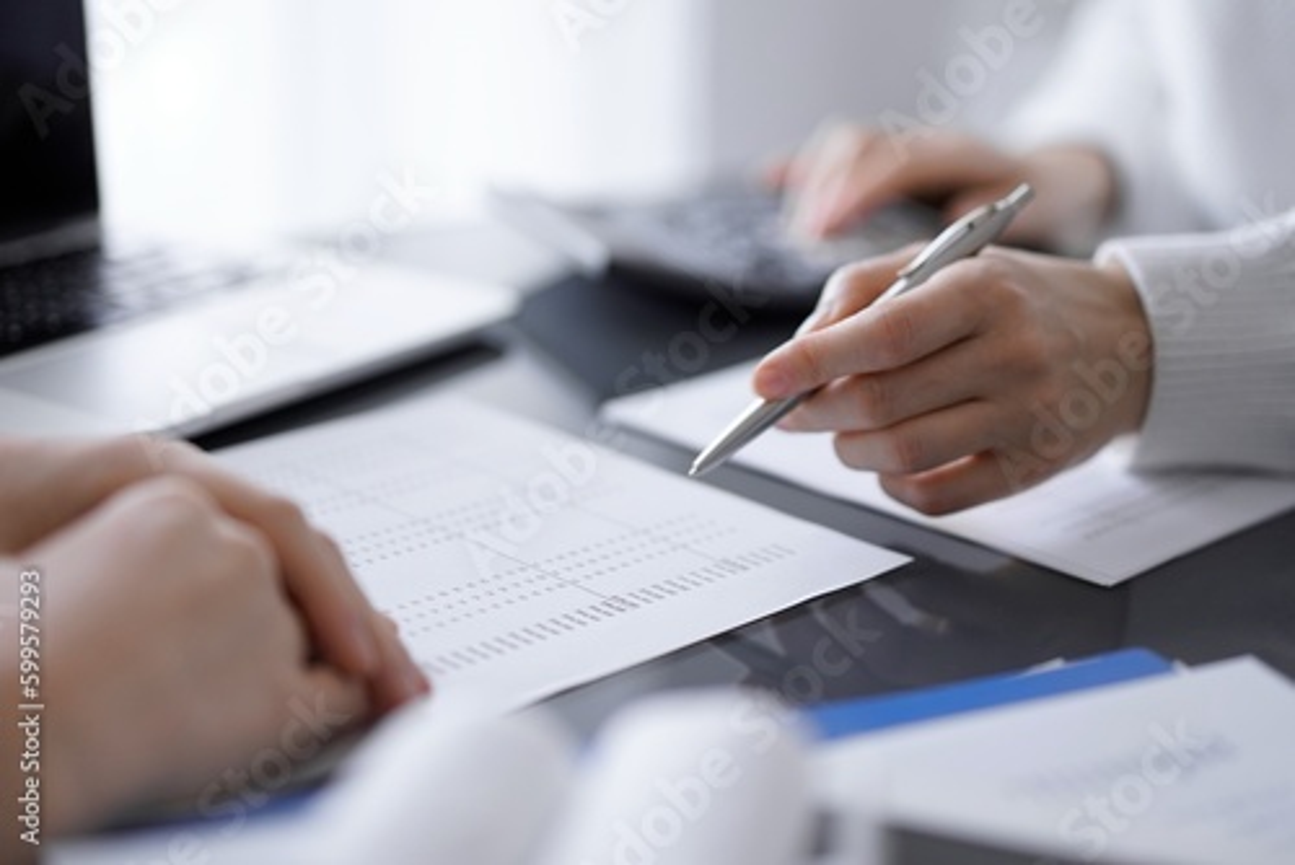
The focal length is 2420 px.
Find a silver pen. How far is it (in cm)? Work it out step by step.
Location: (905, 280)
Opposite edges: (690, 475), (1029, 185)
Apparent size = sqrt((1029 - 690)^2 + (475 - 185)^2) = 446 px
Physical size ≈ 15.2 cm
Depth = focal length * physical size / apparent size = 2420 * 15.2 / 446 = 82.5 cm
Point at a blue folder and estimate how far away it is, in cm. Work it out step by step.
Location: (980, 692)
Opposite edges: (811, 723), (1169, 661)
Apparent size = sqrt((1169 - 811)^2 + (723 - 661)^2) = 363 px
Physical size ≈ 9.7 cm
Depth = focal length * physical size / apparent size = 2420 * 9.7 / 363 = 64.7 cm
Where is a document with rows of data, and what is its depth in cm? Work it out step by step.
Location: (542, 547)
Opposite edges: (226, 464), (900, 563)
Apparent size = sqrt((900 - 226)^2 + (563 - 464)^2) = 681 px
Physical size ≈ 21.5 cm
Depth = focal length * physical size / apparent size = 2420 * 21.5 / 681 = 76.4 cm
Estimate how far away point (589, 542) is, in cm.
76.9
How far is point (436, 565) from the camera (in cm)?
75.1
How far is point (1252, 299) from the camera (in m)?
0.85
